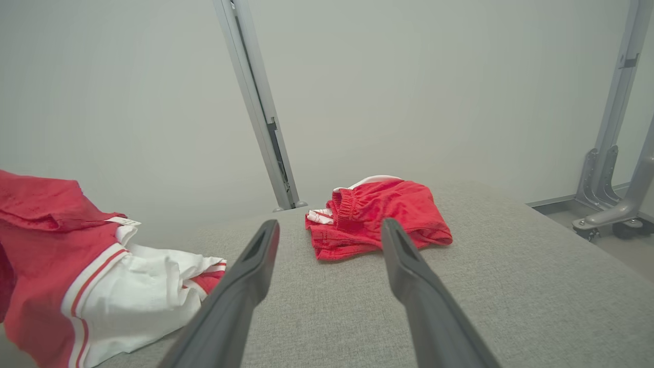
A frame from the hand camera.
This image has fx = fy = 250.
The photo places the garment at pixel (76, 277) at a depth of twenty-one centimetres.
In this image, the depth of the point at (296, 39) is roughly sixty-two centimetres.
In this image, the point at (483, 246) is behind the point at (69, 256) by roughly seven centimetres.
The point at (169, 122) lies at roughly sixty-six centimetres from the camera.
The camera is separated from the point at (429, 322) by seven centimetres.
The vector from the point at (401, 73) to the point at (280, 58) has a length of thirty-one centimetres.
